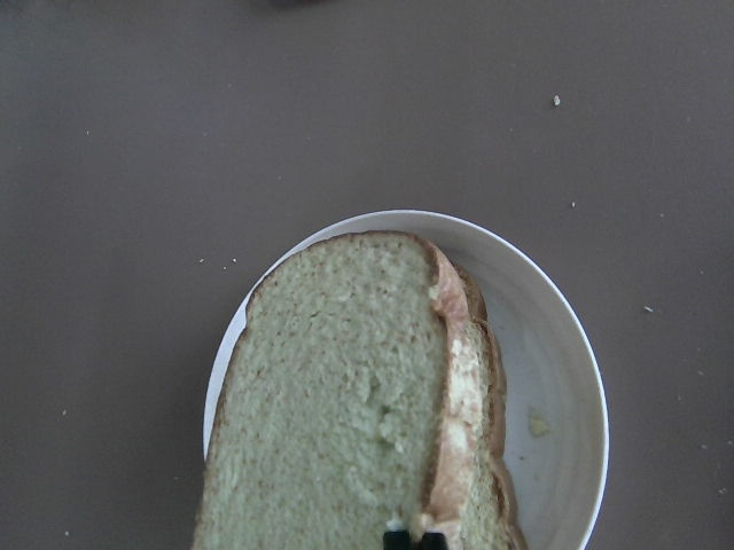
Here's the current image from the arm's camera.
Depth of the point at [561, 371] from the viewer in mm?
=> around 233 millimetres
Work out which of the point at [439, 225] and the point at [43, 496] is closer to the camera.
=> the point at [439, 225]
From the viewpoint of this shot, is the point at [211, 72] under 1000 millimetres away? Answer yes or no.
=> yes
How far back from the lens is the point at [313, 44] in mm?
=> around 363 millimetres
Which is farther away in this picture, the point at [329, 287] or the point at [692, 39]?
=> the point at [692, 39]
